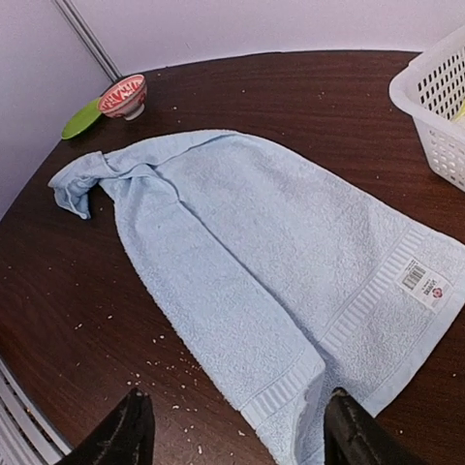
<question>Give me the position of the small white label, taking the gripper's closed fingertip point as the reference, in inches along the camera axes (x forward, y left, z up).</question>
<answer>6.3, -6.3, 0.4</answer>
